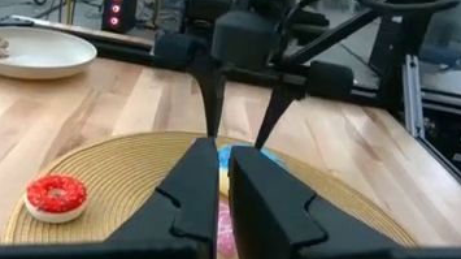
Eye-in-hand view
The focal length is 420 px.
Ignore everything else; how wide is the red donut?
45 mm.

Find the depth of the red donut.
336 mm.

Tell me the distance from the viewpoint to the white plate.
690 mm.

